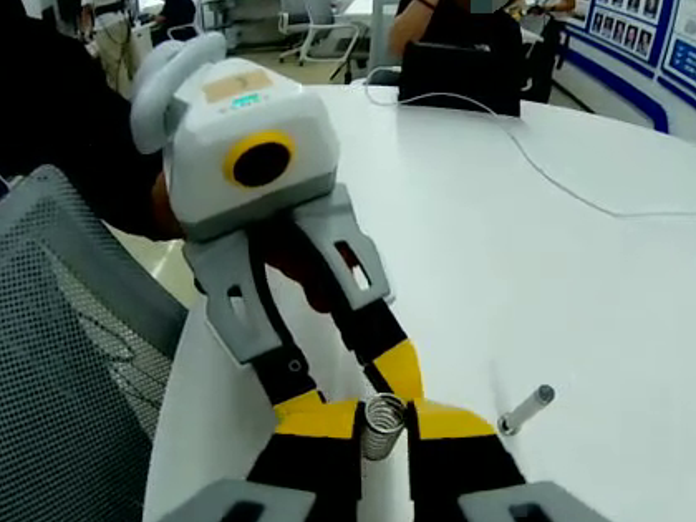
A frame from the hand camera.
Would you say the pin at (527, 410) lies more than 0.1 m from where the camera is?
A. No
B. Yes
B
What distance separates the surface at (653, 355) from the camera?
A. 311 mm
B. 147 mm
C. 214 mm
C
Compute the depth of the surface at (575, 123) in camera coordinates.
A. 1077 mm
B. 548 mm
B
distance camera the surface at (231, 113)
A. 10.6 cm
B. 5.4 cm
A
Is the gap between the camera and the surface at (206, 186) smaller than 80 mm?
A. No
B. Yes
A
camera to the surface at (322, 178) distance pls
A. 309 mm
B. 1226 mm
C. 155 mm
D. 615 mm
C
